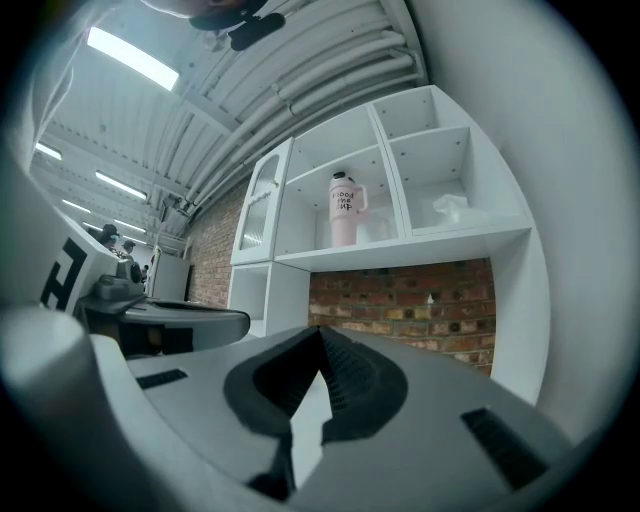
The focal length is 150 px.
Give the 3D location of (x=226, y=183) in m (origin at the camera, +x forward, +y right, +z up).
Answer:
(1.807, -1.281, 0.987)

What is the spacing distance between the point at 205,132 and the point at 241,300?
2.15 metres

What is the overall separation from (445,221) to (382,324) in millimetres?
424

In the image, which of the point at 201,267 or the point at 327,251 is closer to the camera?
the point at 327,251

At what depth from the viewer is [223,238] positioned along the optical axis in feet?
4.97

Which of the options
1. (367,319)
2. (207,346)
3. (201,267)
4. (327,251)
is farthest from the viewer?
(201,267)

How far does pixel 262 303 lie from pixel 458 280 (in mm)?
849

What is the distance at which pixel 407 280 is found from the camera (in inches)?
20.43

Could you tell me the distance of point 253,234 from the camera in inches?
23.29

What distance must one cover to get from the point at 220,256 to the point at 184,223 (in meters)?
2.72

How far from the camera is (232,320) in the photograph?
0.358ft

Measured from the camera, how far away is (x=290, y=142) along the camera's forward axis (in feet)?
2.10

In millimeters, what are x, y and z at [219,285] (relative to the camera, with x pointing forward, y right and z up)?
(1302, -960, -300)

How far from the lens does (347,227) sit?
1.364 ft

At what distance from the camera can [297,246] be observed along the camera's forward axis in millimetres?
603

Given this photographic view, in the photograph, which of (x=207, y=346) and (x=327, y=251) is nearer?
(x=207, y=346)

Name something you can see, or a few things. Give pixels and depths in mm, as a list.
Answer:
- cup [342, 211]: 422 mm
- shelf board [400, 251]: 330 mm

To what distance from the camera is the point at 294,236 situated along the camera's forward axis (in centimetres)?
59.3
